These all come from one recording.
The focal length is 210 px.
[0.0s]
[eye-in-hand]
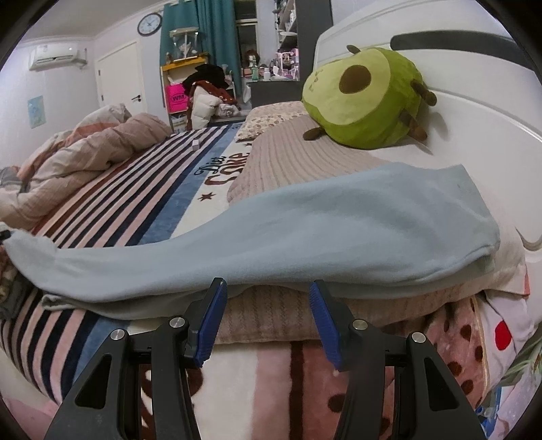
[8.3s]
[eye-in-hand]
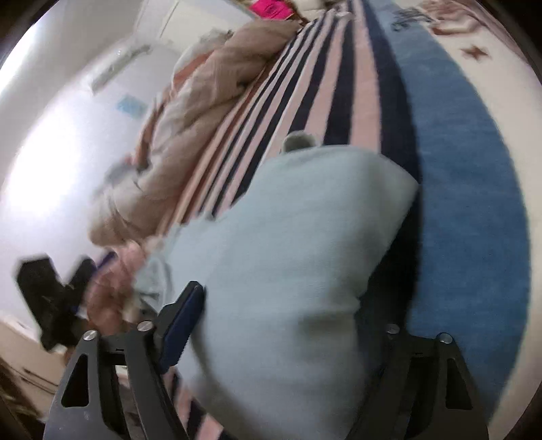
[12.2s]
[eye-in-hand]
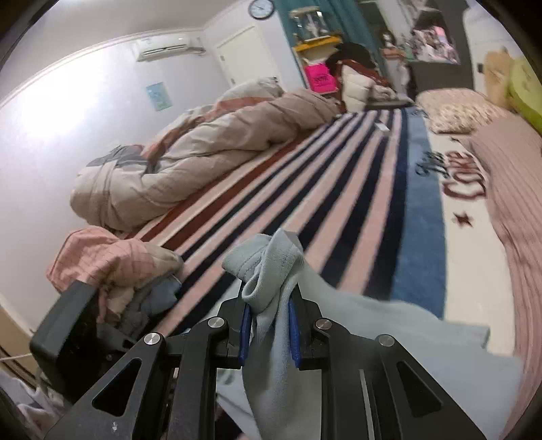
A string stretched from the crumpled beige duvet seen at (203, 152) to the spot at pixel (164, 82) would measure 100.3 inches.
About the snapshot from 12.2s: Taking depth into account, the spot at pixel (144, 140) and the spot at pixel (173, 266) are 99.4 inches apart.
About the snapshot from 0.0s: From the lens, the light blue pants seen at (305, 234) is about 6.3 inches away.
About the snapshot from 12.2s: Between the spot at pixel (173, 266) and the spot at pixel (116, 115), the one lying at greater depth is the spot at pixel (116, 115).
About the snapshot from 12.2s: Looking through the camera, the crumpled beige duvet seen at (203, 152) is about 27.7 inches away.
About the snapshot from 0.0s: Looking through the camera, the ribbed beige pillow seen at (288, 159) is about 14.7 inches away.
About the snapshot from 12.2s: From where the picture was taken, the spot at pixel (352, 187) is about 15.3 inches away.
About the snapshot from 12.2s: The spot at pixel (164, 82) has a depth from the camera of 82.2 inches.
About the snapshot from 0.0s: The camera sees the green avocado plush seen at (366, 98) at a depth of 12.8 inches.
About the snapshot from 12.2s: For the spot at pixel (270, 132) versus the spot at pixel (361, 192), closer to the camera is the spot at pixel (361, 192).
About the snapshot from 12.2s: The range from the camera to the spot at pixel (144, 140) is 82.5 inches.
